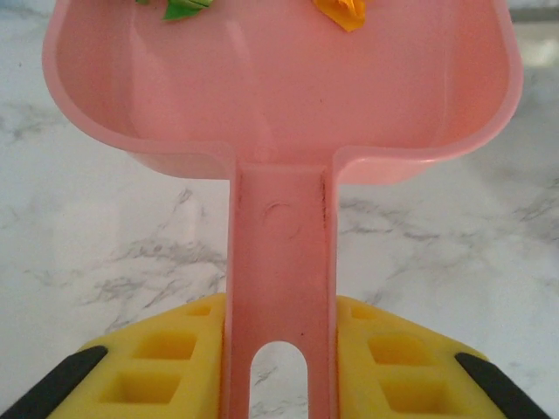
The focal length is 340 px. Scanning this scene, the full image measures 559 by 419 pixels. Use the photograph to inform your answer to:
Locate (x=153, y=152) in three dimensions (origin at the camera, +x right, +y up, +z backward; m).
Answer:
(-0.031, 0.014, -0.083)

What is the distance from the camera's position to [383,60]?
0.130 meters

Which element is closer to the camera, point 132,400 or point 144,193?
point 132,400

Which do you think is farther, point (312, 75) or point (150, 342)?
point (312, 75)

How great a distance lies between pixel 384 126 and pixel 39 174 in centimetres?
25.5

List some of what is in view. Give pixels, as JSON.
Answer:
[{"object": "green scrap", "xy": [188, 8]}]

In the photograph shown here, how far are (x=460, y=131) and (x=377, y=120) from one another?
0.093ft

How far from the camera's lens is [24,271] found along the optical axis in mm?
229

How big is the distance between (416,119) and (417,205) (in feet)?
0.574

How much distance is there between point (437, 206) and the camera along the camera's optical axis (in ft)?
0.937

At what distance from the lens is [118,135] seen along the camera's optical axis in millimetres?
87

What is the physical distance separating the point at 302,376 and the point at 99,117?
0.645ft

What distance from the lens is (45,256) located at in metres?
0.234

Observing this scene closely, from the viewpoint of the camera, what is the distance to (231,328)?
0.081 m

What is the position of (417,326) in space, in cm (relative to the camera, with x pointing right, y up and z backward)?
(3.1, -2.6, -7.6)

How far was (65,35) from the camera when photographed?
0.098 m

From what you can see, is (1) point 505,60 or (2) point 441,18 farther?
(2) point 441,18

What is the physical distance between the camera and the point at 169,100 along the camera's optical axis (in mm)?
125
